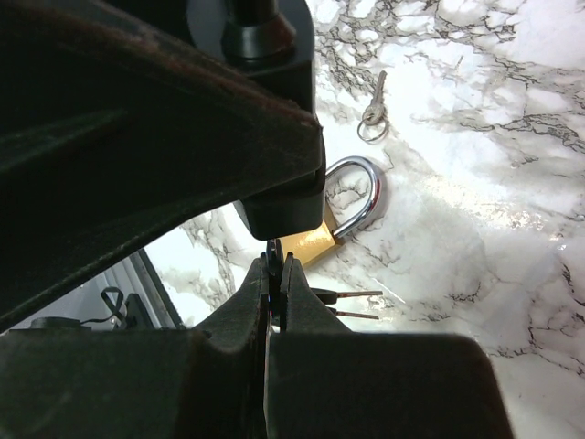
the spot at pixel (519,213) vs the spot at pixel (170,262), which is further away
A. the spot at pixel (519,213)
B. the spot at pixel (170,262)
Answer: B
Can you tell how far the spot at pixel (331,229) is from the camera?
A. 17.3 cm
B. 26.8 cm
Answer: B
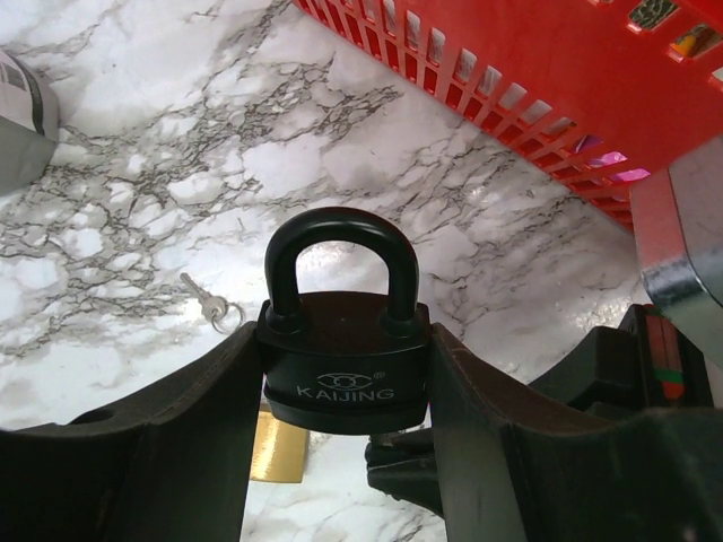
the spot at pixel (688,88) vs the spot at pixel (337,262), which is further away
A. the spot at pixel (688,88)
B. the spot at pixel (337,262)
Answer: B
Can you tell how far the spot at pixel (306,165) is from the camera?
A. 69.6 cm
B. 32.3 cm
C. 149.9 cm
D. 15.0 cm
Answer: B
